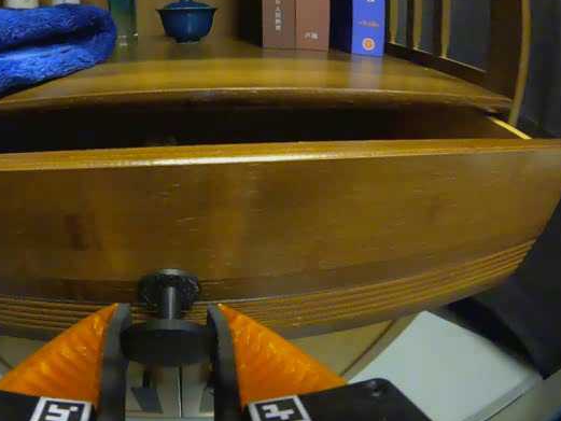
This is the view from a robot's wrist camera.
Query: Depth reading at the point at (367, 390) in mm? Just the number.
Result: 80
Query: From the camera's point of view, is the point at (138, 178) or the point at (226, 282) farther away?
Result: point at (226, 282)
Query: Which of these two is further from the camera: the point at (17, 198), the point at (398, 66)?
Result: point at (398, 66)
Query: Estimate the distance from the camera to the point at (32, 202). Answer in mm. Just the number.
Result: 109
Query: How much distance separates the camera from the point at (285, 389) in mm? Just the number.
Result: 90
